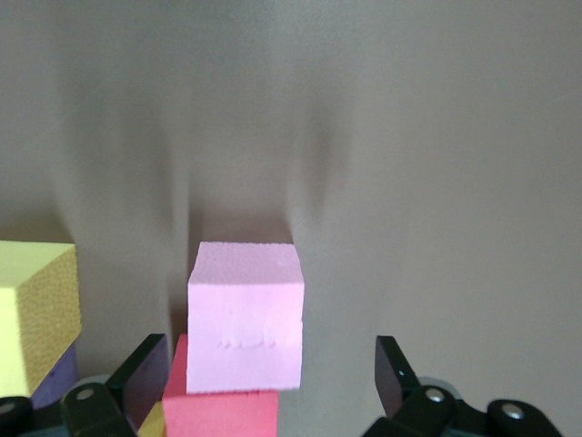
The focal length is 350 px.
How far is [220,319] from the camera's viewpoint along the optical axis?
0.166 metres

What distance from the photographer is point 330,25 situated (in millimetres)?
198

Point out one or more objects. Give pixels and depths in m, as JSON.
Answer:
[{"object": "pink cube", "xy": [246, 314], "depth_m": 0.167}]

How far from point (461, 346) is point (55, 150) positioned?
1.012 ft

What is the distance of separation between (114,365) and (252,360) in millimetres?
125

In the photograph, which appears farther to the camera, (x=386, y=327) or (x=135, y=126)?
(x=386, y=327)

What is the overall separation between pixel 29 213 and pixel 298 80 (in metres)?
0.175

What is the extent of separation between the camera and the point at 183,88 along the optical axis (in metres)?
0.197

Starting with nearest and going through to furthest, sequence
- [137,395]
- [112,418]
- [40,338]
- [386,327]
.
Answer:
[112,418]
[137,395]
[40,338]
[386,327]

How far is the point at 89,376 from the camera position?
0.238m

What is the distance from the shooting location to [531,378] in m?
0.293

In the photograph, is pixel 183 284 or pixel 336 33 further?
pixel 183 284

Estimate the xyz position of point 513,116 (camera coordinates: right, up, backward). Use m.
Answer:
(0.143, 0.069, -0.228)

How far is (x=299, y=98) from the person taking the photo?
0.678 feet

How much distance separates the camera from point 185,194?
8.38 inches

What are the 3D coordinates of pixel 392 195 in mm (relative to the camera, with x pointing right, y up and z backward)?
(65, 18, -232)

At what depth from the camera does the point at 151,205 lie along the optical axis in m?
0.212

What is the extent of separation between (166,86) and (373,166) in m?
0.131
